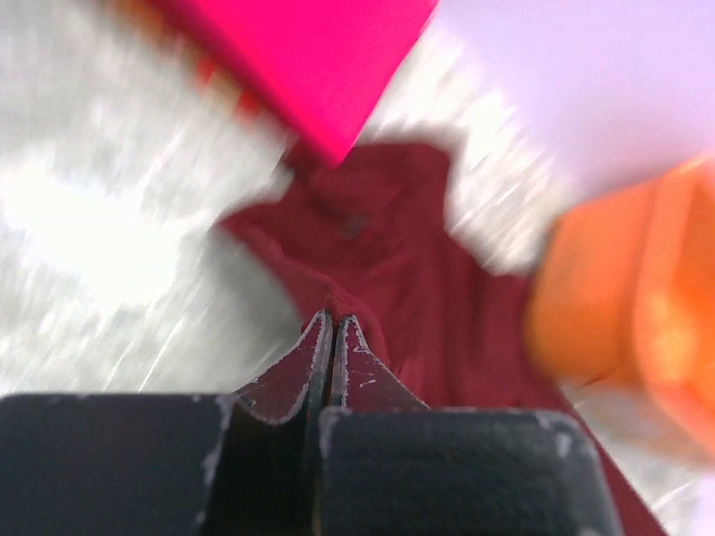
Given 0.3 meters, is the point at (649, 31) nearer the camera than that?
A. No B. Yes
A.
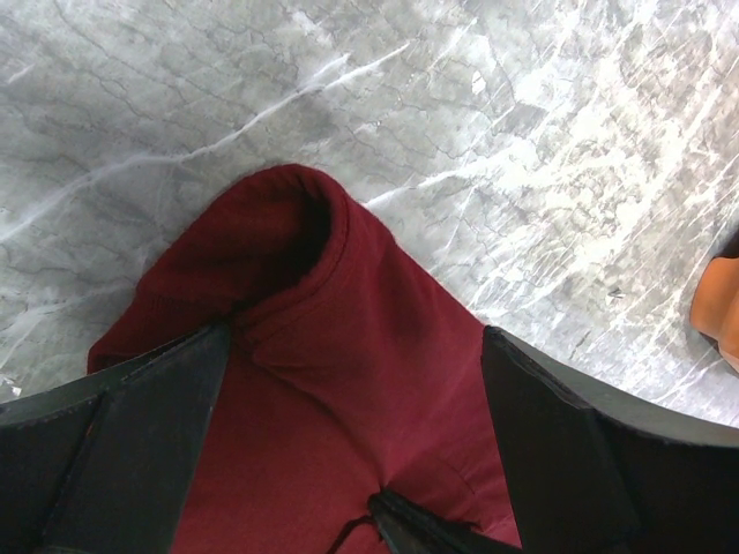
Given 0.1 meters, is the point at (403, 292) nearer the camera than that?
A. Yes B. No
B.
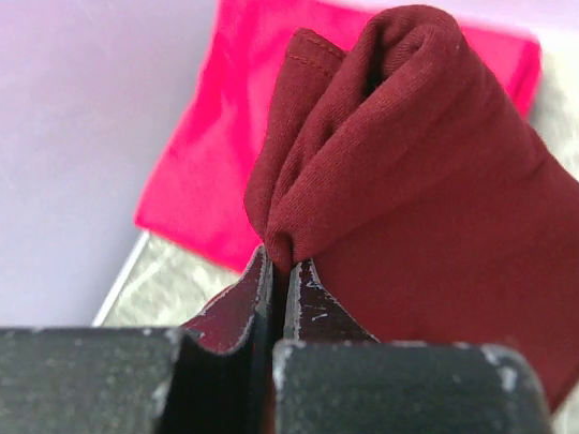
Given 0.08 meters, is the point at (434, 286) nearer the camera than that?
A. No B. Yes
A.
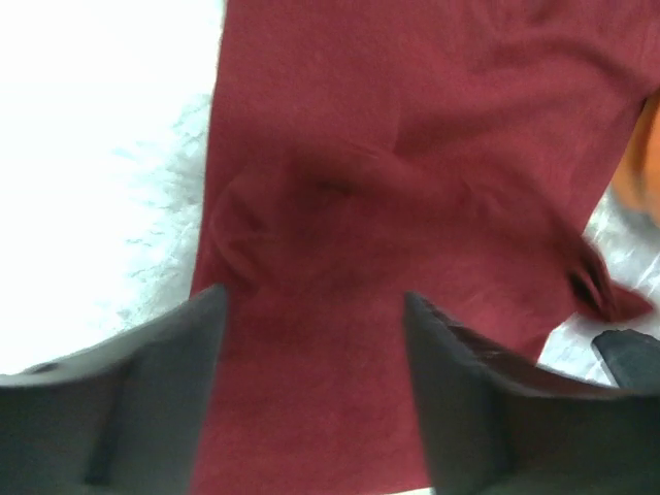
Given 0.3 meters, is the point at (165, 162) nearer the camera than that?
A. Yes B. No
A.
